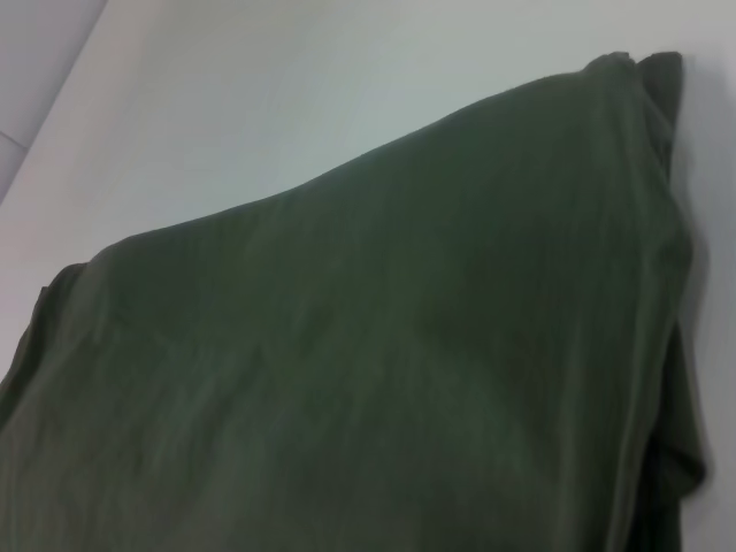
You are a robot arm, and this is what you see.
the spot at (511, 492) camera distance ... 9.2 inches
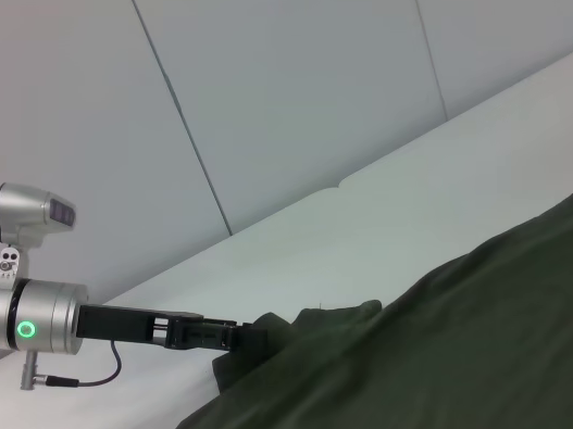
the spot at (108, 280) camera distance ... 33.6 inches
